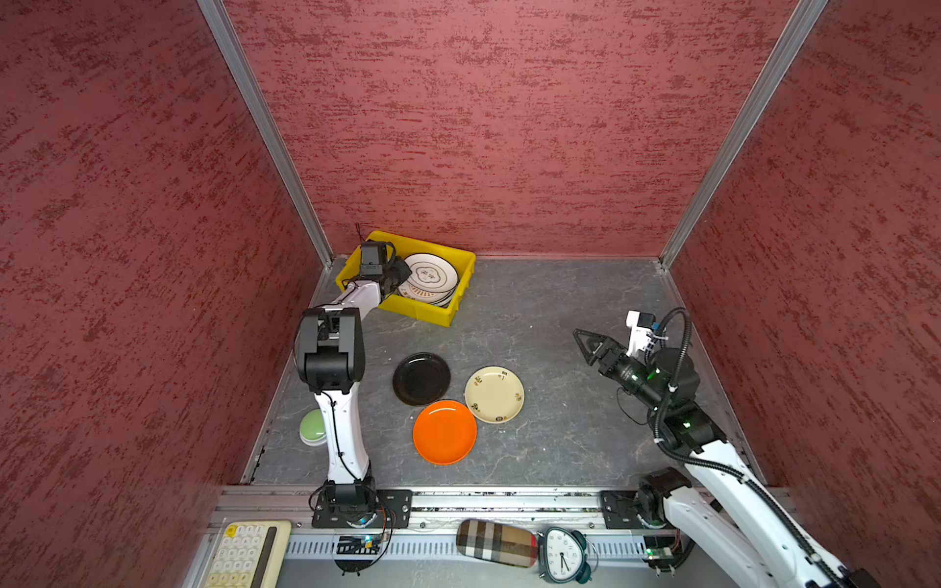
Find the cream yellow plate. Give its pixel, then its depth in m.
(495, 394), 0.916 m
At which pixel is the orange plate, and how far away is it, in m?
(445, 433), 0.845 m
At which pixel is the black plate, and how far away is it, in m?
(421, 379), 0.925 m
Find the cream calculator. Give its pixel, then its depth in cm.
(250, 553), 68.1 cm
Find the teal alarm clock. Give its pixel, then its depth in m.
(562, 554), 0.669 m
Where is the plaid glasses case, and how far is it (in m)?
(508, 544), 0.686 m
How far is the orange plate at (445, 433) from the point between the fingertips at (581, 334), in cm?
39.7
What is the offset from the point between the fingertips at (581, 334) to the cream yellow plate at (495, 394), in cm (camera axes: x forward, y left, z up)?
16.1, 17.6, -17.4
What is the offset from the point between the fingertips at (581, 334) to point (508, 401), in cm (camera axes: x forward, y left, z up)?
14.6, 14.4, -18.6
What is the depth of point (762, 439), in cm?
85.6
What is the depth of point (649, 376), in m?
0.60
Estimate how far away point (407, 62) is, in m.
0.80
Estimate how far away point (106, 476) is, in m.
0.53
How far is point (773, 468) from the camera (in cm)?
82.6
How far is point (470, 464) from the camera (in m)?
0.81
